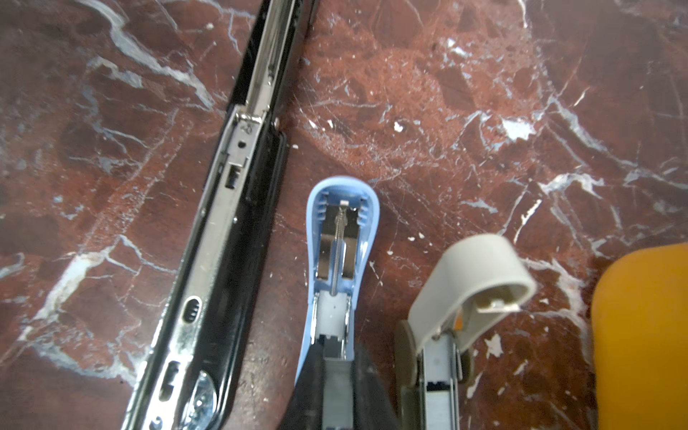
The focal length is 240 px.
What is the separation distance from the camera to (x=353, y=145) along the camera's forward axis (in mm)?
148

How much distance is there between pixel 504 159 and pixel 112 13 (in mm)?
266

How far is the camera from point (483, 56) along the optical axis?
0.166 meters

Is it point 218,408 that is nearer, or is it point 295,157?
point 218,408

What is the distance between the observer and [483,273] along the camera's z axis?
68 mm

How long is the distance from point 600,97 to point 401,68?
0.448 feet

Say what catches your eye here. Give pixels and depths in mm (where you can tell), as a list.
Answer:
- blue stapler (335, 261)
- grey stapler (480, 283): 67 mm

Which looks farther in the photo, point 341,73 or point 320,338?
point 341,73

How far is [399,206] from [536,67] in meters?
0.137

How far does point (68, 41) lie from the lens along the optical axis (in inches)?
6.00

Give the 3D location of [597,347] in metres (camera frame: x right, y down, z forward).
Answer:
(0.135, 0.063, 0.125)

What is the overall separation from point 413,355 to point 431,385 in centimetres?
2.0

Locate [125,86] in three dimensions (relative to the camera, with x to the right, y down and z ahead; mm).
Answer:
(-128, -74, 148)

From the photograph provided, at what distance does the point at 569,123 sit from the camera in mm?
159

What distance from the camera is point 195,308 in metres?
0.097

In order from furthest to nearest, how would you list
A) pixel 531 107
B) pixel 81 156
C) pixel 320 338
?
pixel 531 107 > pixel 81 156 > pixel 320 338

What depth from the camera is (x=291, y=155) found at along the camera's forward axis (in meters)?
0.144

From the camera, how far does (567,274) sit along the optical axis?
139 millimetres
